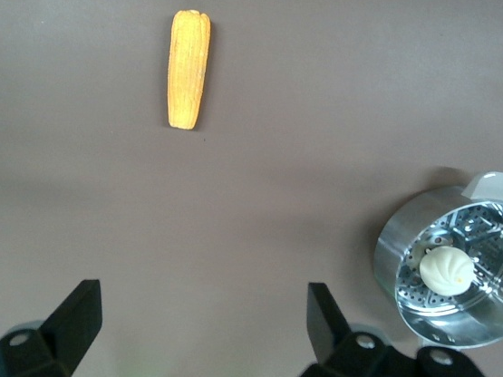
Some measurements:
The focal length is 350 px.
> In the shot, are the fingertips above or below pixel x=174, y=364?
above
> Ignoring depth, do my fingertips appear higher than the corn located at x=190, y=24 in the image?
no
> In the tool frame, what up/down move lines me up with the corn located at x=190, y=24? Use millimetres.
up: 201 millimetres
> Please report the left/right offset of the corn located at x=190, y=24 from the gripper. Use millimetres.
left: 37 millimetres
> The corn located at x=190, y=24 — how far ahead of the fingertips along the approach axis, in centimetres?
30.6 centimetres
